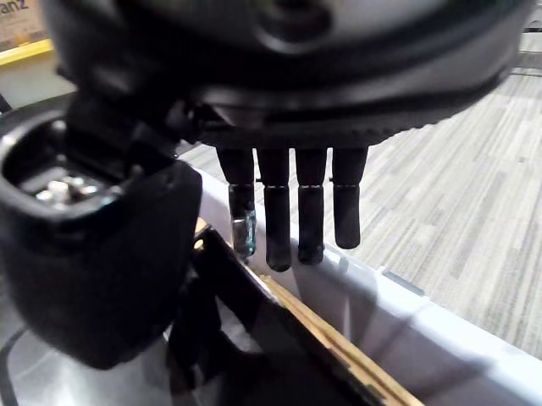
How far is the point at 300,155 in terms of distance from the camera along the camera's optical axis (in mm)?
101

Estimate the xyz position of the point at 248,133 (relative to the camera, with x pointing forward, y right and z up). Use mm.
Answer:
(62, -7, 19)

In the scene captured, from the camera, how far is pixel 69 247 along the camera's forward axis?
44mm

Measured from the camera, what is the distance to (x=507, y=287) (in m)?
0.649

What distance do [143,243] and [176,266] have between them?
0.047 feet

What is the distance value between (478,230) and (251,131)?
946 mm

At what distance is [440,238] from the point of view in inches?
30.59

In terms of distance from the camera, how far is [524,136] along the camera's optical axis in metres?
1.019

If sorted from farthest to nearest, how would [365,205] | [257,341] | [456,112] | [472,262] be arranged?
1. [365,205]
2. [472,262]
3. [257,341]
4. [456,112]

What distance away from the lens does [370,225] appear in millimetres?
857

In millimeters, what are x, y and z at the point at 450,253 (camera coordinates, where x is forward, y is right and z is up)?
(741, 503, -122)

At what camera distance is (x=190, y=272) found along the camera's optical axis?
0.107m

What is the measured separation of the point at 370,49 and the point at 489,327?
2.593ft

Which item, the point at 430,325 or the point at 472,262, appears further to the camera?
the point at 472,262

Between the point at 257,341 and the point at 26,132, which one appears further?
the point at 257,341

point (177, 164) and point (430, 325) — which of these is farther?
point (430, 325)

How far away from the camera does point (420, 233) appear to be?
80.4cm

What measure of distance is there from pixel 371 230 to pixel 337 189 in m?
0.778

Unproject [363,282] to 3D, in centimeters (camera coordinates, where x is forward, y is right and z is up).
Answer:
(15.1, 5.2, -4.2)

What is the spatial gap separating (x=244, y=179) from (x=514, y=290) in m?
0.839

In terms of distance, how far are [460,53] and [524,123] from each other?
4.933ft

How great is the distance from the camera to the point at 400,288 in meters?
0.150

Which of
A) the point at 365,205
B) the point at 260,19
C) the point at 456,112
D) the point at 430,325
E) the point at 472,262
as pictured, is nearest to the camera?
the point at 260,19
